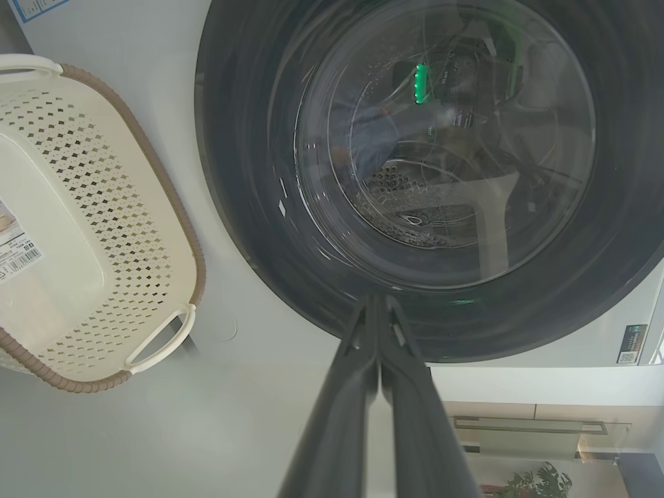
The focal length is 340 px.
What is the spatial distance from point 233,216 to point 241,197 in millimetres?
28

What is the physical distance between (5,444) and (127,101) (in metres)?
0.428

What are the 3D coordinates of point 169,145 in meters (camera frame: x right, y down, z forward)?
(-0.190, -0.122, 0.428)

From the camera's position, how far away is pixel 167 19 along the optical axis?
0.363 meters

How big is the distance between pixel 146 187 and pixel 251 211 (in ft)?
0.442

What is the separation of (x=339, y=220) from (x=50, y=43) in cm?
35.9

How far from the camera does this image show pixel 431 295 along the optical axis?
416 mm

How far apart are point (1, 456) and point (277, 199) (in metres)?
0.446

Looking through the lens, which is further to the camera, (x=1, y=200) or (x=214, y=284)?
(x=214, y=284)

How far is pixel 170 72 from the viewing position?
39.1 centimetres

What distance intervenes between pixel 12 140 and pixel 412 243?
0.466 metres

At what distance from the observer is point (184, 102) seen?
1.332ft

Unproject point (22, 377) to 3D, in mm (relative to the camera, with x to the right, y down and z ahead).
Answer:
(-376, 157, 432)

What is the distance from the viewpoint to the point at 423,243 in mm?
427

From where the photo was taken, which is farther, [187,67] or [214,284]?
[214,284]

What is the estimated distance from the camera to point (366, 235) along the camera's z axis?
1.469 feet

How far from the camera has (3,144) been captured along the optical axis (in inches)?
15.39

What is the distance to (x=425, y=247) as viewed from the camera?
1.406ft

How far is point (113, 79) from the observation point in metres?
0.396

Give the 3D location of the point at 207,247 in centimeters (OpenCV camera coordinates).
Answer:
(-17.8, -0.2, 51.2)
